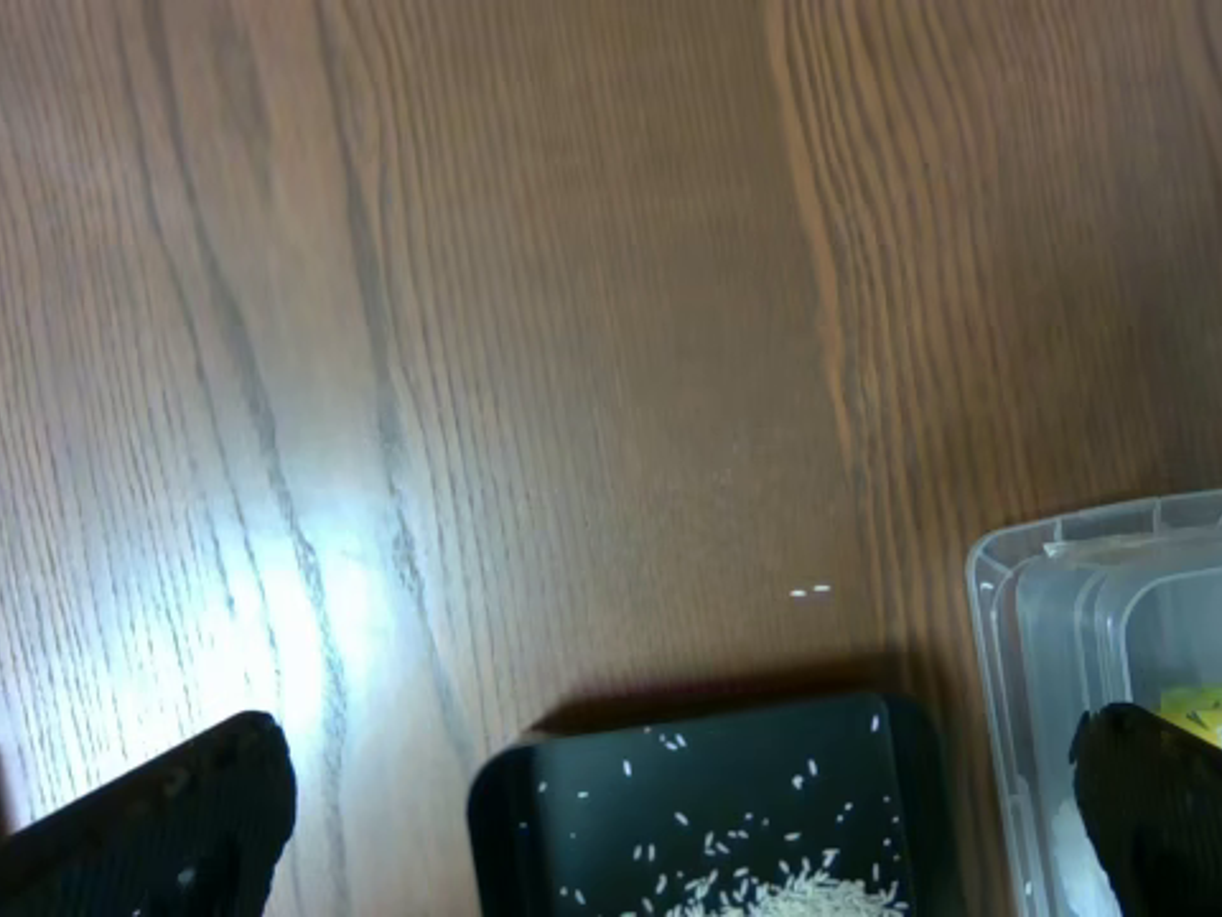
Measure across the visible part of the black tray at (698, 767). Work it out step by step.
Physical size ≈ 20.9 cm
Edges: (469, 803), (945, 803)
Size in pixels = 945 - 469 = 476 px
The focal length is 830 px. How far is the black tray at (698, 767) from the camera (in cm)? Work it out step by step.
Distance from the camera = focal length · physical size / size in pixels = 830 · 20.9 / 476 = 36.4 cm
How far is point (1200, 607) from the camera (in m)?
0.37
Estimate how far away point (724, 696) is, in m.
0.36
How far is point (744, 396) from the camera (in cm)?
36.5
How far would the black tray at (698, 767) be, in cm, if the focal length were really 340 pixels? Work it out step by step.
Distance from the camera = focal length · physical size / size in pixels = 340 · 20.9 / 476 = 14.9 cm
